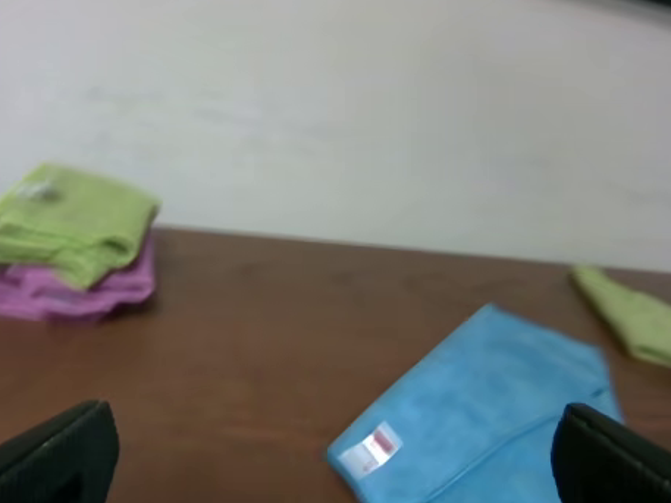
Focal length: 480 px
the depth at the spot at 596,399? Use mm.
roughly 451 millimeters
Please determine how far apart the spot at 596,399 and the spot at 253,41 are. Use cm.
roughly 52.8 centimeters
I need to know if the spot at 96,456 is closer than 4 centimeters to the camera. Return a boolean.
false
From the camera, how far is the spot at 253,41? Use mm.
roughly 555 millimeters
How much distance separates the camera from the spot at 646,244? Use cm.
roughly 80.9 centimeters
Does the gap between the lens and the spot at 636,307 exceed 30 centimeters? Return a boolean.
true
